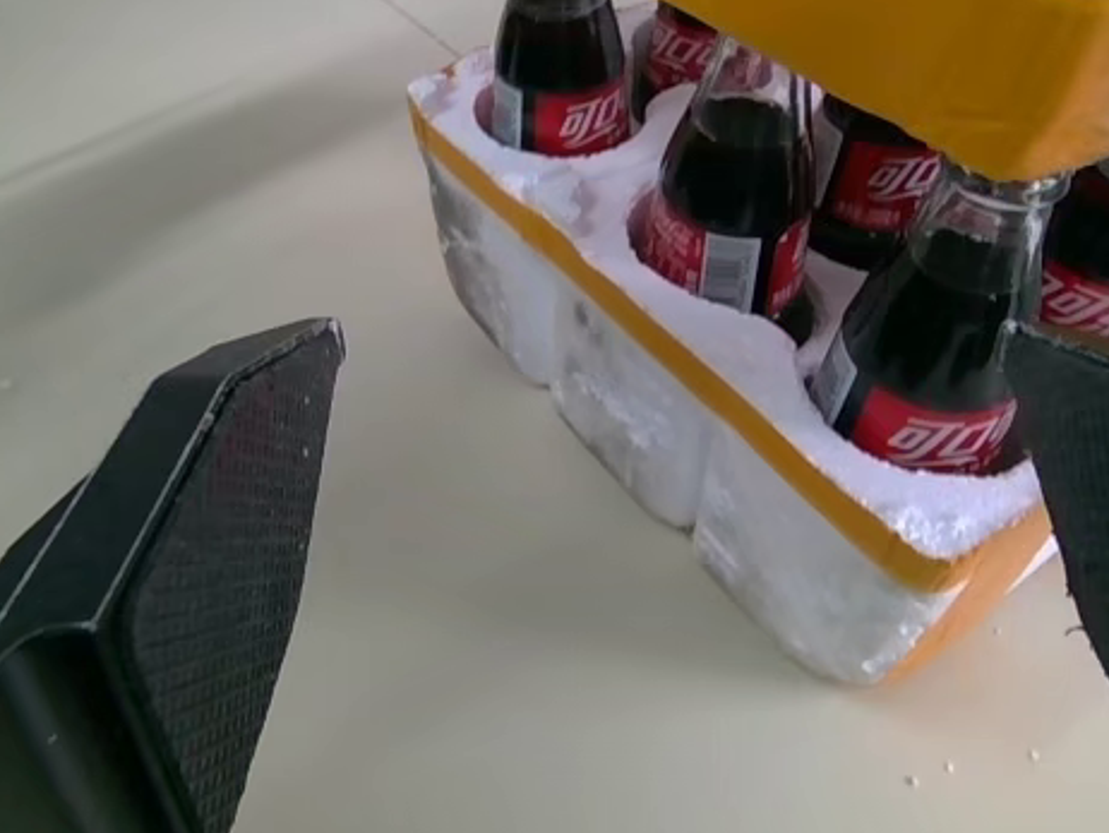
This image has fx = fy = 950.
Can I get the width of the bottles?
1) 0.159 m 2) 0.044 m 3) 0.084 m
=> 2)
